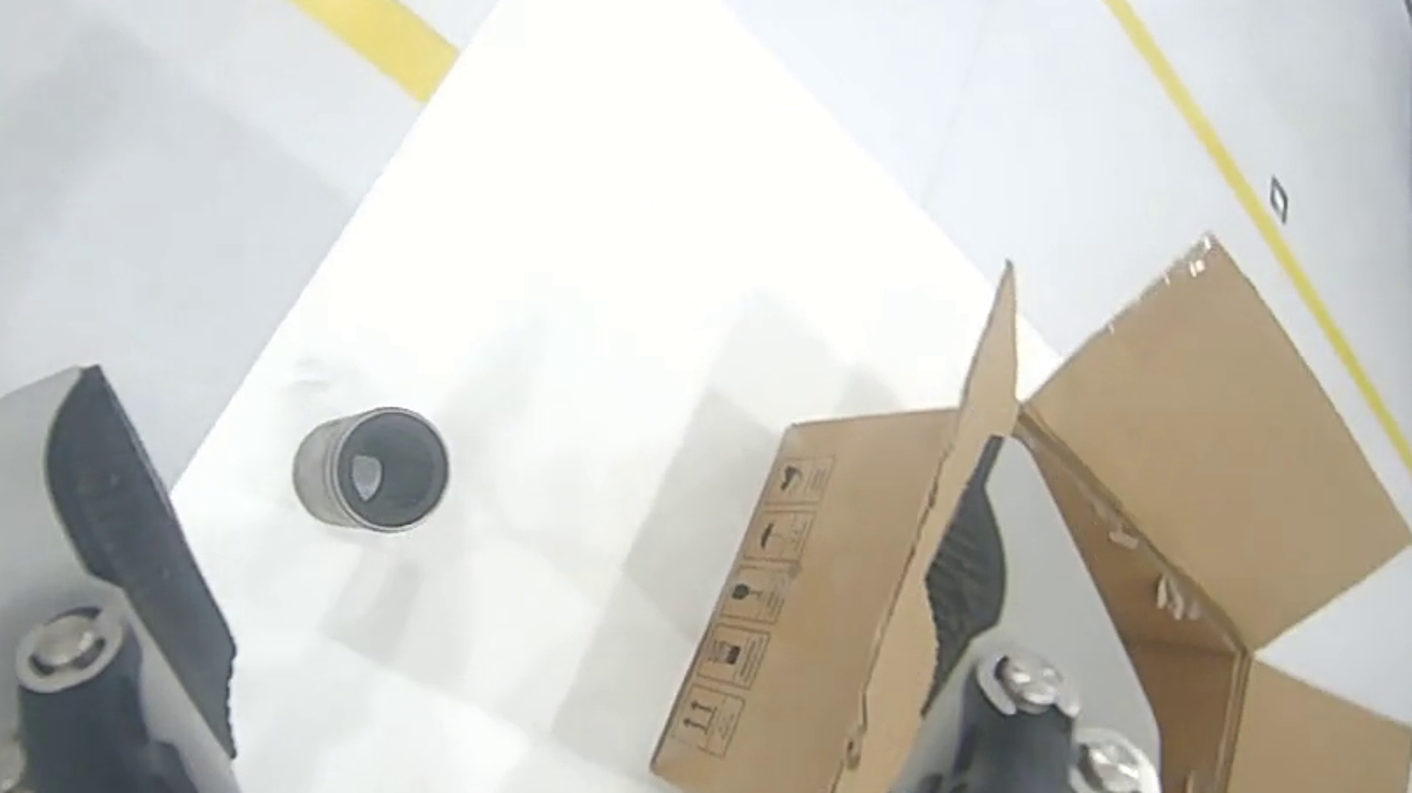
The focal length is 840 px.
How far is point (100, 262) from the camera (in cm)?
88.7
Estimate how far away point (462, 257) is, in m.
0.446
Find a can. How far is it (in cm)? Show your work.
Position in the image: (374, 472)
Opposite edges: (370, 411), (370, 530)
Size in the image = 530 - 411 = 119 px
Actual size ≈ 4.9 cm
Depth = focal length × actual size / size in the image = 840 × 4.9 / 119 = 34.6 cm
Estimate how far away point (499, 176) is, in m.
0.462
